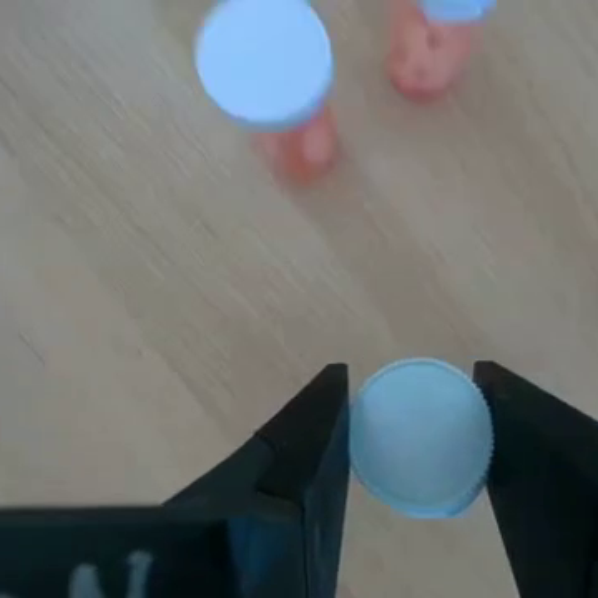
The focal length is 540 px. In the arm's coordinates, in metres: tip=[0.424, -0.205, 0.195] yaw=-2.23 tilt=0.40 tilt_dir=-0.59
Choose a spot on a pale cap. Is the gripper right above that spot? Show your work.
Pale cap: at (417, 436)
Going straight down, the gripper lands at: (410, 389)
Offset right in the image ≈ 0.000 m
Offset up in the image ≈ -0.005 m
Image right, in the arm's axes = (cos(yaw), sin(yaw)) = (cos(-2.23), sin(-2.23)) = (-0.612, -0.790)
Image up, in the arm's axes = (-sin(yaw), cos(yaw)) = (0.790, -0.612)
Move = offset right * image right + offset up * image up = 0.000 * (-0.612, -0.790) + (-0.005) * (0.790, -0.612) = (-0.004, 0.003) m
New position = tip + move = (0.424, -0.205) + (-0.004, 0.003) = (0.420, -0.202) m
Distance to move = sqrt((-0.004)^2 + 0.003^2) = 0.005 m
Lined up (within 0.02 m)? 0.005 < 0.02, so yes
